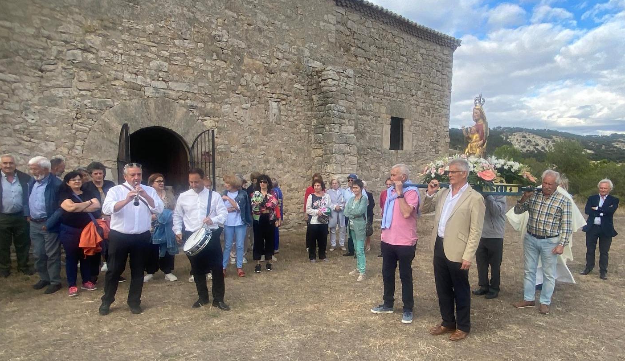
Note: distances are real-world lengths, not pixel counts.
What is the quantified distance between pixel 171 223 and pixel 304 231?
461 centimetres

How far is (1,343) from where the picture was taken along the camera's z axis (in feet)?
11.9

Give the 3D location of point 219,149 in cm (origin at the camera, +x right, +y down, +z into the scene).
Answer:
(-204, -69, 819)

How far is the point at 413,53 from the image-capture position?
40.9ft

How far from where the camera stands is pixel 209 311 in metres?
4.48

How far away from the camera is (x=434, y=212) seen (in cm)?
1406

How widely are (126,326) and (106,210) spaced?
1.28 meters

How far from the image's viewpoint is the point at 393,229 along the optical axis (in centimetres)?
432

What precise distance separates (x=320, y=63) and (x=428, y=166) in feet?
20.3

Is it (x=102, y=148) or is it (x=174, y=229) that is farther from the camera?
(x=102, y=148)

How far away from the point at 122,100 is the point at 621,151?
74970mm

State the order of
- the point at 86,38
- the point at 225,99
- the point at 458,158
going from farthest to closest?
1. the point at 225,99
2. the point at 86,38
3. the point at 458,158

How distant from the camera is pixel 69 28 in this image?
634 cm

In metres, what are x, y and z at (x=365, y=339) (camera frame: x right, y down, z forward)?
(0.54, 1.63, 3.81)

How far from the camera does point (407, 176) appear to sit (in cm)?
437

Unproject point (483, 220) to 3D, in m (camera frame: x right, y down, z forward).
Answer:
(1.67, 0.39, 3.65)

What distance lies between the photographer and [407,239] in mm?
4229

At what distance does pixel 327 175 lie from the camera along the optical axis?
9625 millimetres

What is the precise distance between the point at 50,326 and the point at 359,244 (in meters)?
4.16

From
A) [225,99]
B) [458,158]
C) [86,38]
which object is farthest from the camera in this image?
[225,99]

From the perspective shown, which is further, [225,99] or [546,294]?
[225,99]

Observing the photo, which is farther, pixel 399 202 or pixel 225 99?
pixel 225 99

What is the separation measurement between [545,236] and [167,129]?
6694 millimetres
